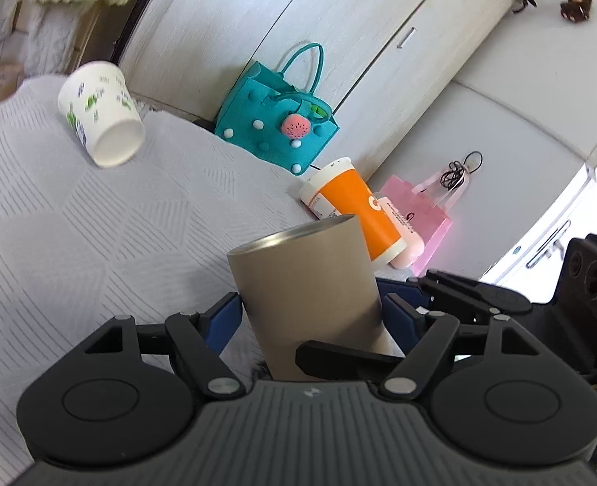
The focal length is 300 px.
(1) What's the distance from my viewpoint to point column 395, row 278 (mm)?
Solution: I'd estimate 410 millimeters.
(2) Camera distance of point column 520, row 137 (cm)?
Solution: About 72.9 centimeters.
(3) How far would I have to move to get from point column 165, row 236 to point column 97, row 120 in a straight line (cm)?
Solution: Somewhere around 10.9 centimeters.
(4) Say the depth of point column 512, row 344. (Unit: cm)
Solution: Point column 512, row 344 sits about 7.6 centimeters away.
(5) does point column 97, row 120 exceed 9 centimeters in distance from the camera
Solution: Yes.
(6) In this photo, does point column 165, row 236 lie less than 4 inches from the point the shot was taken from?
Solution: No.
